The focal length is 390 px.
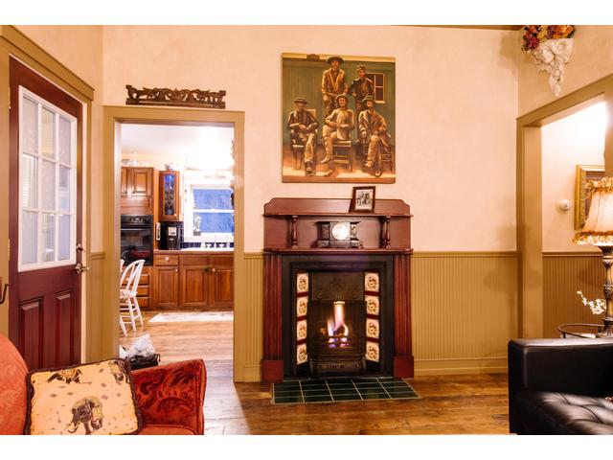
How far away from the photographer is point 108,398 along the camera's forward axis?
55.2 inches

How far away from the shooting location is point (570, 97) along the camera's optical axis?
2.93 m

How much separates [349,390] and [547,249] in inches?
92.8

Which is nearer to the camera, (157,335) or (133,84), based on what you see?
(133,84)

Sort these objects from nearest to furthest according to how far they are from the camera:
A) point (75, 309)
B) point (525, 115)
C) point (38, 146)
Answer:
point (38, 146) < point (75, 309) < point (525, 115)

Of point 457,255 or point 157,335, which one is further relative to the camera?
point 157,335

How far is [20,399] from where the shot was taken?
130 cm

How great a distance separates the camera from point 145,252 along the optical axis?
21.4 ft

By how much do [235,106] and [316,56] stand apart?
0.84 meters

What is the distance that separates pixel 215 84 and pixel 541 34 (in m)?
2.65

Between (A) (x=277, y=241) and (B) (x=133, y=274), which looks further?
(B) (x=133, y=274)

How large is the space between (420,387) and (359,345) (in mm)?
575

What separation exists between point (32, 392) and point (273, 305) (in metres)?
2.01

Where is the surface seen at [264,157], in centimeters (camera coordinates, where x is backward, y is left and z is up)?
(-335, 36, 62)

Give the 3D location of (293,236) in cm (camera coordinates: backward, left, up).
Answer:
(-324, 11, -5)

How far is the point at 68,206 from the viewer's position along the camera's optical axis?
9.11 ft

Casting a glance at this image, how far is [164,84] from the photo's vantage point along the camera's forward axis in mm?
3268

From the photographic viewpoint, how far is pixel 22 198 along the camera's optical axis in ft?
7.29

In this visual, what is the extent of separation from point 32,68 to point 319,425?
9.01 feet

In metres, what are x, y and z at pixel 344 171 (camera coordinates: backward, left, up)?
(-3.40, -0.33, 0.52)

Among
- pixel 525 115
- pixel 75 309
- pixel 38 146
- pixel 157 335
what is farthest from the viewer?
pixel 157 335

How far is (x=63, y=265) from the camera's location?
269cm

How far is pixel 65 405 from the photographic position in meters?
1.33
